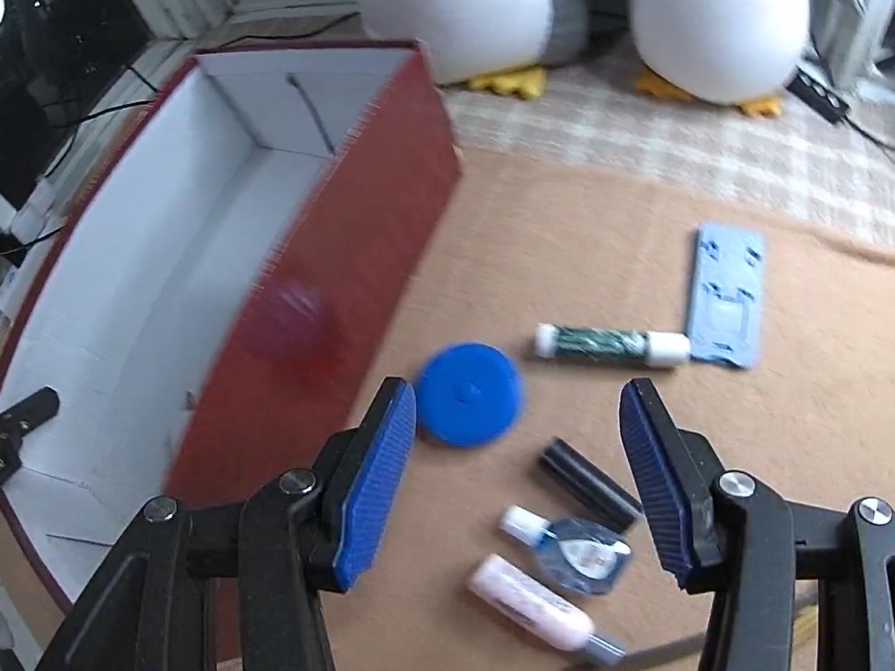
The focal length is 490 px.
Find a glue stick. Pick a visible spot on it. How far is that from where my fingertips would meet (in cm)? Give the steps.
Where the fingertips would meet: at (519, 397), depth ≈ 12.9 cm
Glue stick: at (613, 345), depth ≈ 21.9 cm
Forward = object depth − fingertip depth = 21.9 − 12.9 = 9.0 cm
Right of the fingertips ≈ 4.4 cm
Down from the fingertips ≈ 0.1 cm
Total distance = √(forward² + right² + down²) = √(9.0² + 4.4² + 0.1²) = 10.0 cm
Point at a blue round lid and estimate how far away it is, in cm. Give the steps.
Location: (471, 393)
Edge pixels: (463, 343), (474, 448)
Size in pixels = √((474 − 463)² + (448 − 343)²) = 106 px
Real size ≈ 5.0 cm
Depth = focal length × real size / size in pixels = 490 × 5.0 / 106 = 23.1 cm
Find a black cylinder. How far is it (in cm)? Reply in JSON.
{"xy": [589, 483], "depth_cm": 19.1}
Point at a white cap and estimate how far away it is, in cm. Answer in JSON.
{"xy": [524, 524], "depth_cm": 18.6}
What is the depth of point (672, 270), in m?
0.251
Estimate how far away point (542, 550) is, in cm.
17.8
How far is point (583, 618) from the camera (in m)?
0.160
